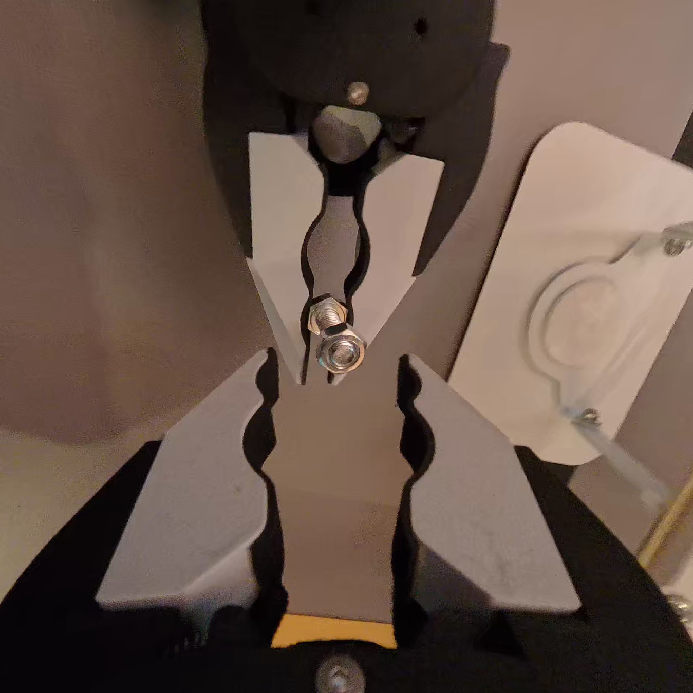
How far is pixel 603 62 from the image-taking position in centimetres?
28.0

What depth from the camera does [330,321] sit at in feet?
0.56

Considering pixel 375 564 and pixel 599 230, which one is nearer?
pixel 599 230

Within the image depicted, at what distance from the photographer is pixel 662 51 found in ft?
0.94

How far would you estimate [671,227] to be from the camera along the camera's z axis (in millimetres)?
288

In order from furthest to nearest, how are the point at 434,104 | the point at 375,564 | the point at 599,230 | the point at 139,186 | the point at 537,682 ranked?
the point at 375,564, the point at 599,230, the point at 139,186, the point at 434,104, the point at 537,682

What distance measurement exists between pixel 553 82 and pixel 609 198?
8.2 centimetres

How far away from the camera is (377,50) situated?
0.430 ft

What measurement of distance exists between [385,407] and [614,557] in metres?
0.24

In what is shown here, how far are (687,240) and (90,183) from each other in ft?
1.20

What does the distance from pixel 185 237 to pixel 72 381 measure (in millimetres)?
115

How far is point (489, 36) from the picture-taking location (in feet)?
0.43

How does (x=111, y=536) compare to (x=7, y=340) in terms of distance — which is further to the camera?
(x=7, y=340)

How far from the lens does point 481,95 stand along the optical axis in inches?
5.61

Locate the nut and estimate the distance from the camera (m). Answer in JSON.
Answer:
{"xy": [341, 351], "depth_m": 0.149}

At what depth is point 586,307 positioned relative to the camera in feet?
1.00

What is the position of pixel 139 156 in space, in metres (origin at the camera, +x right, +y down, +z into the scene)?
(-0.113, -0.100, 0.238)

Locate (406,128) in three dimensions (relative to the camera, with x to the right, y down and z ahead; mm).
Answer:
(19, -68, 145)
